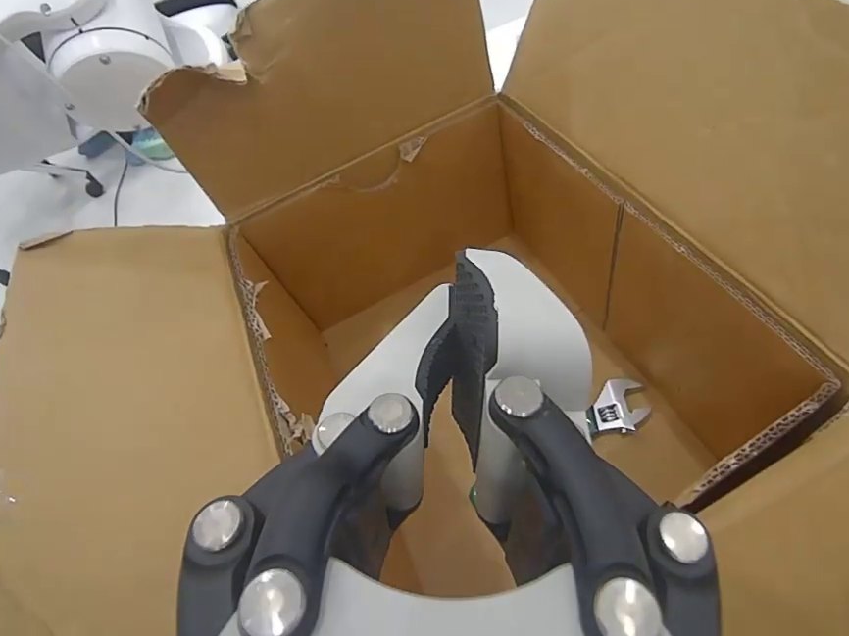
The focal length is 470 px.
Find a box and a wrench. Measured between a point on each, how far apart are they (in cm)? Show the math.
Box: at (716, 114), depth ≈ 22.0 cm
Wrench: at (616, 410), depth ≈ 35.1 cm
Gap across the image ≈ 17.4 cm
Depth gap = 35.1 - 22.0 = 13.1 cm
Total distance = sqrt(gap across the image^2 + depth gap^2) = sqrt(17.4^2 + 13.1^2) = 21.8 cm
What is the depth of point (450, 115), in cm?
36.5
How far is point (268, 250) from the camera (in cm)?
36.7
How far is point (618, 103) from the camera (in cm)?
26.4
